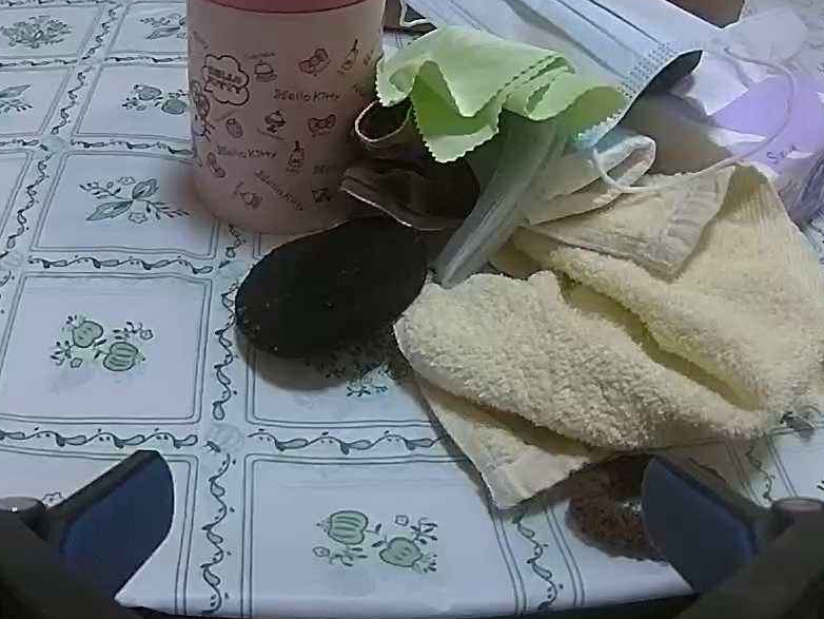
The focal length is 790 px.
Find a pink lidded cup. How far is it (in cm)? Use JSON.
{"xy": [278, 57], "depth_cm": 29.1}
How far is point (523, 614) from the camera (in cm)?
22.2
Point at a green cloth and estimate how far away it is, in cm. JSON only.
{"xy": [484, 89], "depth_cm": 30.1}
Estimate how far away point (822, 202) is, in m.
0.390
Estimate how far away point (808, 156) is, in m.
0.326
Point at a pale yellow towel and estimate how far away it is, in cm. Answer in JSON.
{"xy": [642, 331], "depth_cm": 27.1}
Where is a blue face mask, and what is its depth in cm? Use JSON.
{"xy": [557, 10], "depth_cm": 33.0}
